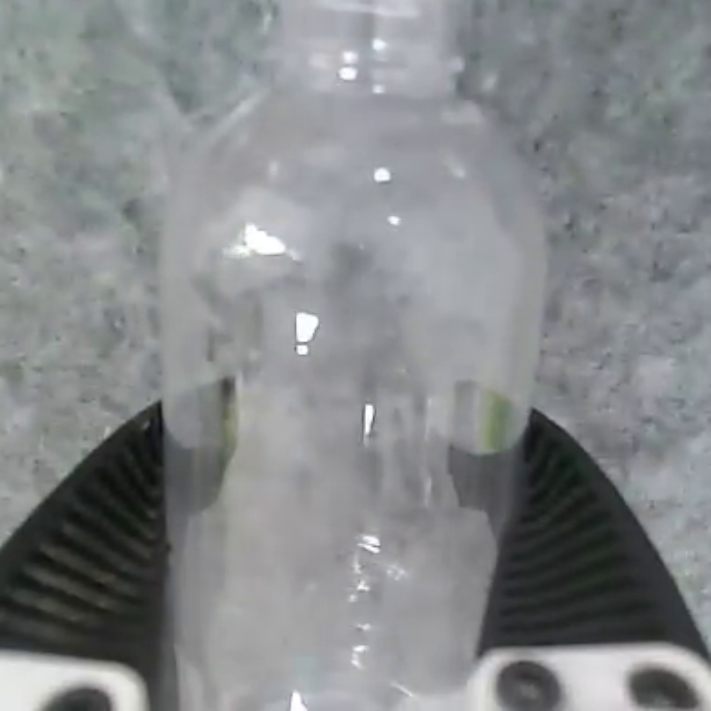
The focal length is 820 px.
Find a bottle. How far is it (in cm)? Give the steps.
Location: (353, 246)
Endpoints: (162, 320), (540, 320)
Span in pixels = 540 - 162 = 378 px
Real span: about 6.6 cm
Depth = focal length * real span / span in pixels = 820 * 6.6 / 378 = 14.3 cm
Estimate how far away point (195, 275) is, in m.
0.134
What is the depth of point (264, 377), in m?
0.134
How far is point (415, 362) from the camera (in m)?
0.136
